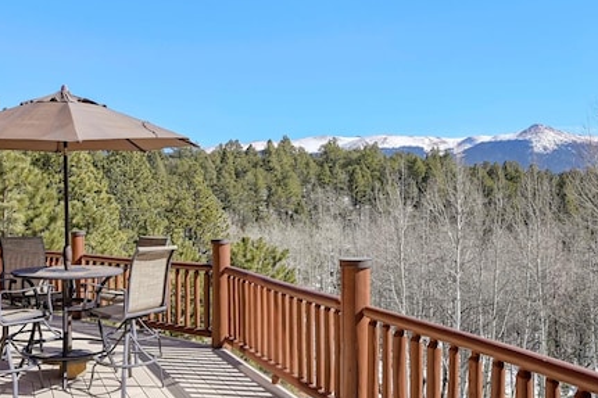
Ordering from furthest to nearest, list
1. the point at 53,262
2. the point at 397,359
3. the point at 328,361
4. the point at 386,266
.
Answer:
the point at 386,266
the point at 53,262
the point at 328,361
the point at 397,359

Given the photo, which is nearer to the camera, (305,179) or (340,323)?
(340,323)

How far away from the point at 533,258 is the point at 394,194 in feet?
22.3

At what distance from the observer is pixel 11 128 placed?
3908 mm

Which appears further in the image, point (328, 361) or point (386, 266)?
point (386, 266)

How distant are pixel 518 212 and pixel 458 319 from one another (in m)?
7.01

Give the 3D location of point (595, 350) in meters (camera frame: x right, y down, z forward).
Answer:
(9.00, 4.62, 17.87)

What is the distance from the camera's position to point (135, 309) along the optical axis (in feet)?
13.1

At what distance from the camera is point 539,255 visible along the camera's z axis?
19.9 metres

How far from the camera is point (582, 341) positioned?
20.7 m

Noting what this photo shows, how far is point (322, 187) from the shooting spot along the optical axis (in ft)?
151

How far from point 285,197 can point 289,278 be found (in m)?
28.0

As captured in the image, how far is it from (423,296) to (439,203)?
4203 millimetres

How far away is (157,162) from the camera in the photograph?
1366 inches

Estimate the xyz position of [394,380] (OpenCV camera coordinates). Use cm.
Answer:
(49, 95, 295)

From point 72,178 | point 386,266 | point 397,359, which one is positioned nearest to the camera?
point 397,359

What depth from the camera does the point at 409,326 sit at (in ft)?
9.23

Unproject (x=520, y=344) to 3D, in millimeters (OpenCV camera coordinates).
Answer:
(8254, 5463, 21691)

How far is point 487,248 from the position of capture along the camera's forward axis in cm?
2363

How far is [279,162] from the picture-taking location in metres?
46.3

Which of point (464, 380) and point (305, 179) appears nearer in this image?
point (464, 380)

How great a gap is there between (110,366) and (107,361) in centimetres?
23

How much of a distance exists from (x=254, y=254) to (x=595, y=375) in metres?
12.4
